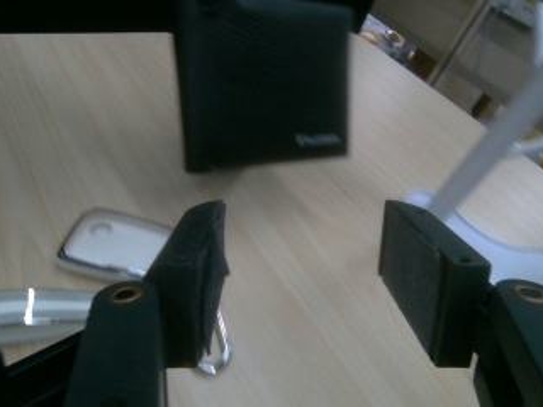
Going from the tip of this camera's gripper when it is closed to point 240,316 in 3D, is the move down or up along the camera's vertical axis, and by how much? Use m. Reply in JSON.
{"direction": "down", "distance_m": 0.058}

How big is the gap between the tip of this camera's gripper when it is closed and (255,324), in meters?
0.118

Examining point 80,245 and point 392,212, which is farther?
point 80,245

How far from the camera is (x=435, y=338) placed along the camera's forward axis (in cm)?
7.6

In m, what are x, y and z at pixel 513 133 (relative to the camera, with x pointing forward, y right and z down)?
(0.236, 0.155, -0.045)

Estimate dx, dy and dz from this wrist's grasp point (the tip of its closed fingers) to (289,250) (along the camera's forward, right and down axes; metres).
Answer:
(0.143, 0.004, 0.026)

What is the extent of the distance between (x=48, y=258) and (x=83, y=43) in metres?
0.263

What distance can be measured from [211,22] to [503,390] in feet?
0.572

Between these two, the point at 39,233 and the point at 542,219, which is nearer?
the point at 39,233

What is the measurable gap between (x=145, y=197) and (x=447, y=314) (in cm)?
21.9

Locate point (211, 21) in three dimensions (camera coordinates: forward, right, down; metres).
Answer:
(0.173, -0.028, -0.086)

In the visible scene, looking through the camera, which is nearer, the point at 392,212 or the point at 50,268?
the point at 392,212

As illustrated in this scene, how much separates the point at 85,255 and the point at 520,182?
450 mm

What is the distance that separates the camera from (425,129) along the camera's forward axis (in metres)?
0.451

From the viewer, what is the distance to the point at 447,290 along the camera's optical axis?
0.237 feet

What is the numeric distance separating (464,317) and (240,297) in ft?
0.527

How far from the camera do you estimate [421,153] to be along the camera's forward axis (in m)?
0.406

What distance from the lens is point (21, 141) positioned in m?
0.257

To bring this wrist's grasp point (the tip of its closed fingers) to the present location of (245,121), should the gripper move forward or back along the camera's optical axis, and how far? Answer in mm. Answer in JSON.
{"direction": "forward", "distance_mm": 73}

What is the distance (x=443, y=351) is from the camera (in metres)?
0.075

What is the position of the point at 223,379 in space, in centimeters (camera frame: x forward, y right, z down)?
(18.5, -2.4, 8.9)

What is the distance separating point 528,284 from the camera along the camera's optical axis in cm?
6.8

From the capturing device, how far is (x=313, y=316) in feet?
0.736

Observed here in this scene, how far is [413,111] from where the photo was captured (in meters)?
0.477

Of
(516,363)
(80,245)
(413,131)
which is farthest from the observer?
(413,131)

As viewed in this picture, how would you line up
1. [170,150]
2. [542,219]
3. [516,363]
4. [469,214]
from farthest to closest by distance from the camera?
[542,219] → [469,214] → [170,150] → [516,363]
